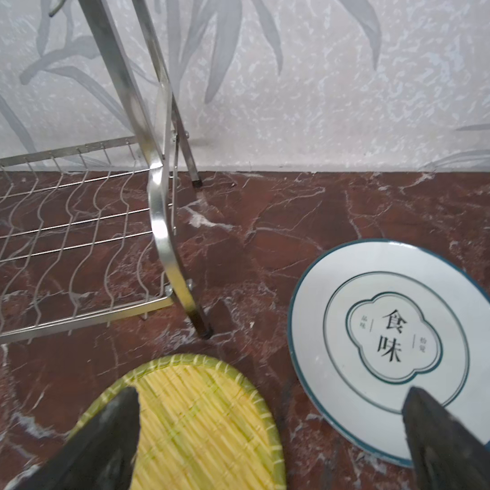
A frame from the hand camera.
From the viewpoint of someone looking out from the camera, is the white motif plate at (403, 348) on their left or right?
Right
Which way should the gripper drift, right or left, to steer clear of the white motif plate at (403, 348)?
Left
